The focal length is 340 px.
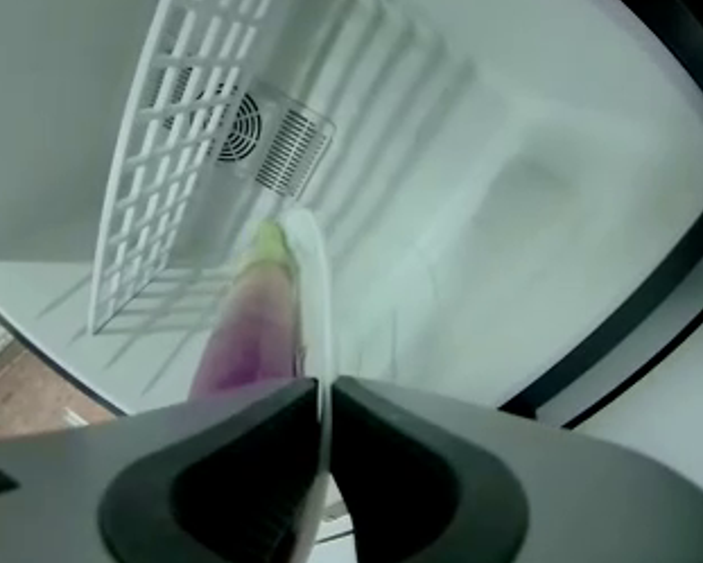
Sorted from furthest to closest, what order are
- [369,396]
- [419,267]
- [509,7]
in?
[419,267], [509,7], [369,396]

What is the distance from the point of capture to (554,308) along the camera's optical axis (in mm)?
158

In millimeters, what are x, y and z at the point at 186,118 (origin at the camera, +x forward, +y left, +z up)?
(228, 129, 123)

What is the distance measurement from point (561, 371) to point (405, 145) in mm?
242

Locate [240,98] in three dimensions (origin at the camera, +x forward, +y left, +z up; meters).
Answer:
(0.290, 0.107, 0.176)

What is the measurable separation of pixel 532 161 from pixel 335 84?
0.190 meters

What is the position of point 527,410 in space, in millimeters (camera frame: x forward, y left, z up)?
(183, -98, -75)

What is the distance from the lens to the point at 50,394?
2119mm

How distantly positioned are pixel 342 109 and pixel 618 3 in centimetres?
25.8

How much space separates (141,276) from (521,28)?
37.6 cm

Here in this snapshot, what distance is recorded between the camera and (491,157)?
11.71 inches

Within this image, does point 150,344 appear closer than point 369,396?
No

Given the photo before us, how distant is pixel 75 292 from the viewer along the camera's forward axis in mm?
275

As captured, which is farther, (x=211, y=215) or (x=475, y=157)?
(x=211, y=215)

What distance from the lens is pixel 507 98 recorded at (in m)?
0.272

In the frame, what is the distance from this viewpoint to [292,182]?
0.349 metres

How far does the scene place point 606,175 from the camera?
0.490ft

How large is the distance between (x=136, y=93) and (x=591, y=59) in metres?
0.242

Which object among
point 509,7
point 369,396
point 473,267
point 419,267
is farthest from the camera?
point 419,267

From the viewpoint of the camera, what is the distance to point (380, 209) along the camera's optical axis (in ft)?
1.166

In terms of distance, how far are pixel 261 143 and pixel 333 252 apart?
145 mm

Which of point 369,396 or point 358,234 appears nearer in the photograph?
point 369,396

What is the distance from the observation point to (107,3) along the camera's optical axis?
192 mm
